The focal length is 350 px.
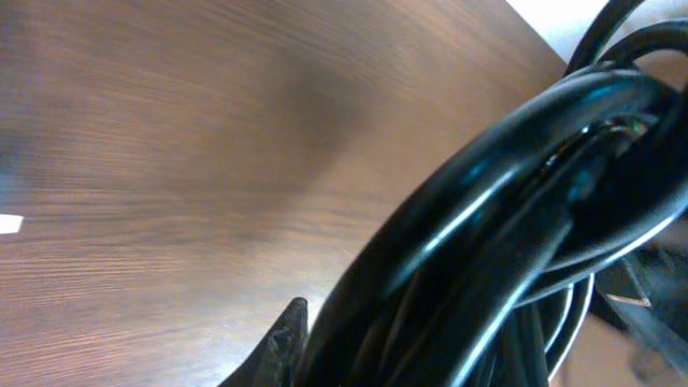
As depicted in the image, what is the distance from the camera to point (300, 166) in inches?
12.75

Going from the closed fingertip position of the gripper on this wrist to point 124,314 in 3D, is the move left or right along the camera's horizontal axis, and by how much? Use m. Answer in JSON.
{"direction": "left", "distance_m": 0.145}

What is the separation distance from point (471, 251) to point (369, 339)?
0.024 m

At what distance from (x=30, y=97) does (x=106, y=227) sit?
8.5cm

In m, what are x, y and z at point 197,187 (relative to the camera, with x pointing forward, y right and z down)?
(0.261, -0.111, -0.005)

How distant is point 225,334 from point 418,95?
35.0 cm

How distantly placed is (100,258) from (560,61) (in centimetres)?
98.2

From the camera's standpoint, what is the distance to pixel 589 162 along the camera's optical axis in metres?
0.066

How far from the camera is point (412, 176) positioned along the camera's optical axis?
43.6 cm

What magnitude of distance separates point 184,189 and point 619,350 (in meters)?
0.982

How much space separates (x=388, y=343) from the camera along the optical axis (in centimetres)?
6.1

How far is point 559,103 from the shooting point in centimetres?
6.4

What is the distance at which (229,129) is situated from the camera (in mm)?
278

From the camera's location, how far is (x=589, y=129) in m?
0.067

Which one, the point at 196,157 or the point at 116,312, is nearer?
the point at 116,312

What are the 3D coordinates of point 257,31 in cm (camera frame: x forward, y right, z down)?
(29.4, -7.4, -13.8)

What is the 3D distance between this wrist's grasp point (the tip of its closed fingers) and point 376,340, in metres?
0.035

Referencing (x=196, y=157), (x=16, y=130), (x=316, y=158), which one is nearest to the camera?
(x=16, y=130)

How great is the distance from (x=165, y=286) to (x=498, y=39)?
62.9cm

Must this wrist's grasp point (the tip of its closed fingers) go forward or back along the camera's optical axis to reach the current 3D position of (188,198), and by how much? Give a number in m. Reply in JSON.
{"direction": "forward", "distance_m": 0.161}

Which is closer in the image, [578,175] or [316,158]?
[578,175]

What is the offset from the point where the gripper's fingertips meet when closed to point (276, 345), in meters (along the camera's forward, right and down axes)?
(-0.028, -0.012, -0.004)

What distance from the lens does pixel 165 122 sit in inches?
9.66

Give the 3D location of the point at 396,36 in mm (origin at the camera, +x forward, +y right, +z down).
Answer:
(418, 61, -190)

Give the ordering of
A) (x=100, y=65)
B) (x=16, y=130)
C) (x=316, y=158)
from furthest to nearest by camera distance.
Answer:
1. (x=316, y=158)
2. (x=100, y=65)
3. (x=16, y=130)

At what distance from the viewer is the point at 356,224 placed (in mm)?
372

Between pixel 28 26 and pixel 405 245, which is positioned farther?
pixel 28 26
